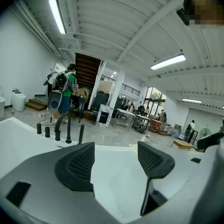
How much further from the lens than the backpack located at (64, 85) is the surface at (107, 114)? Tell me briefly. It's 118 cm farther away.
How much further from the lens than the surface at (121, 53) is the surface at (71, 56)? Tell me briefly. It's 61 cm farther away.
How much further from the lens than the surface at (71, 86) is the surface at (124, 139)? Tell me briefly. It's 71 cm farther away.
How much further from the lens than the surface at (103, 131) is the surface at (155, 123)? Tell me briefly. It's 138 cm farther away.
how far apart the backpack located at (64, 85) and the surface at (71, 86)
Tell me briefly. The distance is about 16 cm.
